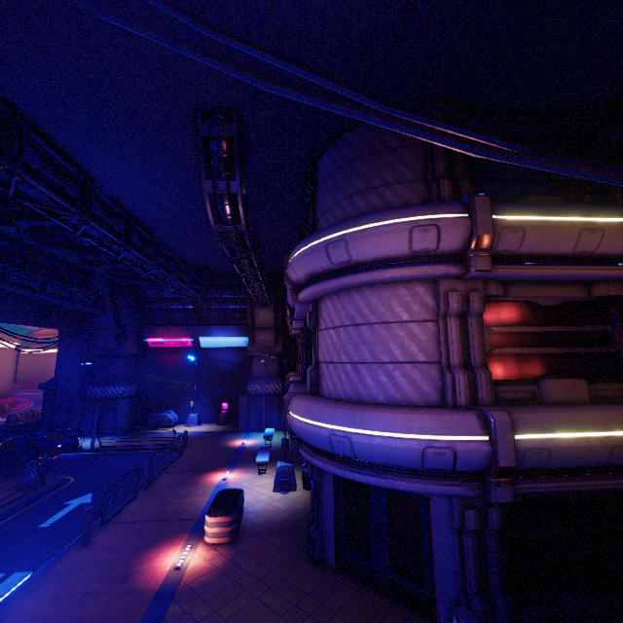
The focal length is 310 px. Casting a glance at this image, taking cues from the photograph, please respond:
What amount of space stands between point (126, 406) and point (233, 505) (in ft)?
59.8

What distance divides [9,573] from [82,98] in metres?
13.5

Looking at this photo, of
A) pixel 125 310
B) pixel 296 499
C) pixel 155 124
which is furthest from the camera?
pixel 125 310

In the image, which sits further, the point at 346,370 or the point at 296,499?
the point at 296,499

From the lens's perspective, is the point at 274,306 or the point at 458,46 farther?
the point at 274,306

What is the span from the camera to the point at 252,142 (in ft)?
32.7

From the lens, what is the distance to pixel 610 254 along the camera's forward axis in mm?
7402

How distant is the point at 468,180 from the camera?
25.5ft

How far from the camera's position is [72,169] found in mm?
8695

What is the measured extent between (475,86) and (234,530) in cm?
1467

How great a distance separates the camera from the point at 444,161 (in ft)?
26.1

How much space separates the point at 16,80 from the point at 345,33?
8050 mm

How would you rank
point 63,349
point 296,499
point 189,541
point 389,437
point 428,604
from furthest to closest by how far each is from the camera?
point 63,349, point 296,499, point 189,541, point 428,604, point 389,437

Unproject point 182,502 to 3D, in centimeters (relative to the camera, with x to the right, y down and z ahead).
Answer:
(-532, 789, 1284)

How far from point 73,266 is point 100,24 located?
69.5ft

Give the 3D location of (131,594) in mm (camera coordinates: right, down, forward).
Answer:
(-4538, 7145, 7871)

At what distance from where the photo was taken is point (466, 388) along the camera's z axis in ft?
22.9

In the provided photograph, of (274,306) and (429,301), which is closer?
(429,301)

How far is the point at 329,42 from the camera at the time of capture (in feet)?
22.4

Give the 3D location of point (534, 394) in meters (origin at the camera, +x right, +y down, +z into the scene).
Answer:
(5.35, 1.99, 7.45)

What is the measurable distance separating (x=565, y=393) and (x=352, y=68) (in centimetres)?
922

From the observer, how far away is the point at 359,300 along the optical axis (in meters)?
8.30

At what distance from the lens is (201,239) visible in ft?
59.4
